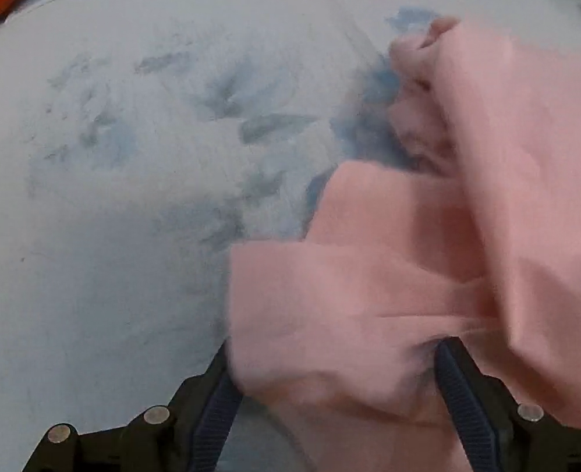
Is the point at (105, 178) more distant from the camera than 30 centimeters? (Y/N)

N

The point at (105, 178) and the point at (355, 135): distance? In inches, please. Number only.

5.5

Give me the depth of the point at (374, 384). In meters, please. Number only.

0.105

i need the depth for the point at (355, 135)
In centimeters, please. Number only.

18.7

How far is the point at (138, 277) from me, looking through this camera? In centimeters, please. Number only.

15.6

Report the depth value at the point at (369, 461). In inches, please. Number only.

4.1

